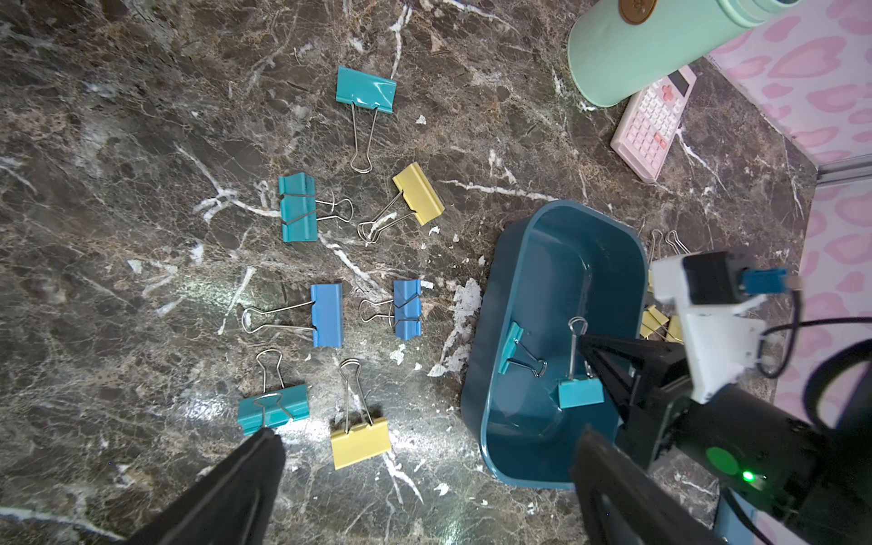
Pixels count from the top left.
**Question:** In standard pixel coordinates, does the teal binder clip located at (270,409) have a smaller x-coordinate than the mint-green cylindrical cup?
**Answer:** yes

**Question:** Slicing the image top to bottom at a point between the mint-green cylindrical cup and the teal binder clip, would the mint-green cylindrical cup be in the right or left half?
**Answer:** right

**Question:** With a dark bar growing down from the image's top, would the teal binder clip stay uncovered longer than the mint-green cylindrical cup?
**Answer:** yes

**Question:** With y measured upward from the image's bottom edge, is the y of the mint-green cylindrical cup greater than the y of the teal binder clip?
**Answer:** yes

